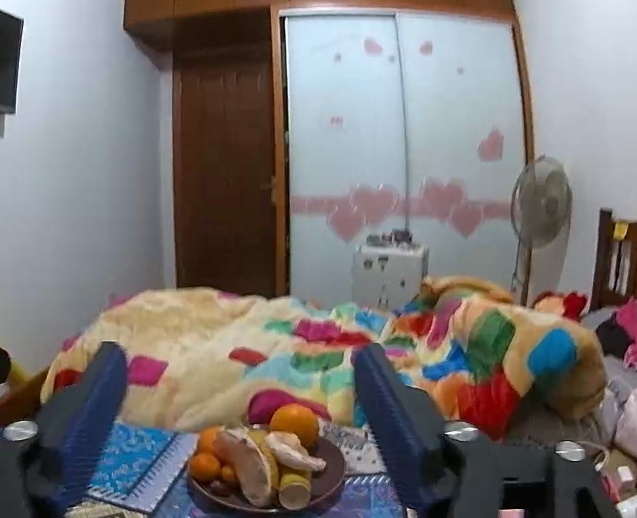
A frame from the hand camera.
[request] How much more depth does the spot at (x=512, y=181) have than the spot at (x=203, y=315)? Roughly is fine.
[reply] 1.1 metres
[request] How much more depth does the spot at (x=223, y=45) have than the spot at (x=101, y=255)? Roughly is fine.
[reply] 0.6 metres
[request] How much more depth does the spot at (x=409, y=88) have than the spot at (x=306, y=396)? Roughly is fine.
[reply] 1.4 metres
[request] Please tell me the depth of the spot at (x=409, y=232) as seen from the camera. Roughly is fine.
[reply] 2.1 metres
[request] Quick check: how far is the spot at (x=409, y=232) from the spot at (x=203, y=315)? Roughly is fine.
[reply] 1.3 metres
[request] Distance of the spot at (x=223, y=45) relative to the spot at (x=306, y=396)? Roughly is fine.
[reply] 2.8 metres
